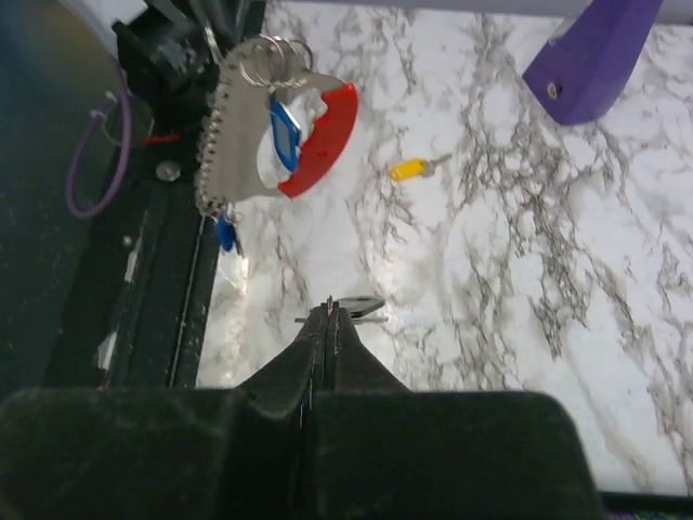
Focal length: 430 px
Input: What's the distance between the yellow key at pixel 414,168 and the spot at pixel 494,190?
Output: approx. 10.5 centimeters
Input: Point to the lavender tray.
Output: This image doesn't seem to have a lavender tray in it.
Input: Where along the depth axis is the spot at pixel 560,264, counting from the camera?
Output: approx. 49.9 centimeters
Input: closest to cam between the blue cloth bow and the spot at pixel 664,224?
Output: I can't answer that: there isn't a blue cloth bow in the photo.
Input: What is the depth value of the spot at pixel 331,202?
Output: approx. 52.3 centimeters
